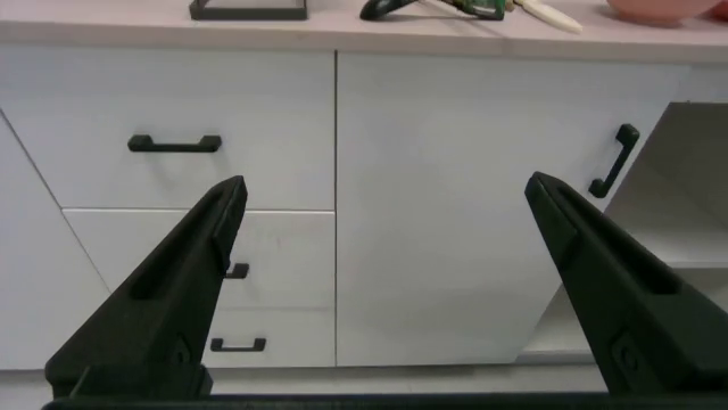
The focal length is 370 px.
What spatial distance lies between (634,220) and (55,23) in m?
0.937

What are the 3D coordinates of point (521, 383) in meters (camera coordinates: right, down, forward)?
(0.371, 0.408, 0.876)

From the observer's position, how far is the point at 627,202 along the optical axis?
0.779m

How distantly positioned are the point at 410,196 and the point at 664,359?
0.436 m

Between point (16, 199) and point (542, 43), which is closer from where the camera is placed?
point (542, 43)

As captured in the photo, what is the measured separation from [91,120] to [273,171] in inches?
8.30

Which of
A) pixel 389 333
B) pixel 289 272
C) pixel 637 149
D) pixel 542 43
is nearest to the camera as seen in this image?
pixel 542 43

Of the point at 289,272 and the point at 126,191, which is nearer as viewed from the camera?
the point at 126,191

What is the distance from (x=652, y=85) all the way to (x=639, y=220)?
417 mm

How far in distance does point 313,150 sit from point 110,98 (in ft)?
0.750

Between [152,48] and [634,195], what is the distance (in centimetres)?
91.7

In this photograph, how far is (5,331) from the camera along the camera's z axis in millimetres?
666

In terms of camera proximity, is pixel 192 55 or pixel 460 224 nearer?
pixel 192 55

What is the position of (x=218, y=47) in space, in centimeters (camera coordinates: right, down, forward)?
(-14.5, -16.2, 36.5)

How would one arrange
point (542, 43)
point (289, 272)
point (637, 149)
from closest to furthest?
point (542, 43) → point (637, 149) → point (289, 272)

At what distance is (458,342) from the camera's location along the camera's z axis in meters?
0.741

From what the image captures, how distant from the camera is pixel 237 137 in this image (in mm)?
438

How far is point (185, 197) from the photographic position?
491mm

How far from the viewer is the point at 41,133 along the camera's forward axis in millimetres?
431

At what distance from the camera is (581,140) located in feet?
1.516

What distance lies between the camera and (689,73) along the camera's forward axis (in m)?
0.416

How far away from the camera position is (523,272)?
2.022 feet

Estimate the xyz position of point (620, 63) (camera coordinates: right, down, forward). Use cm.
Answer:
(27.7, -16.0, 39.9)
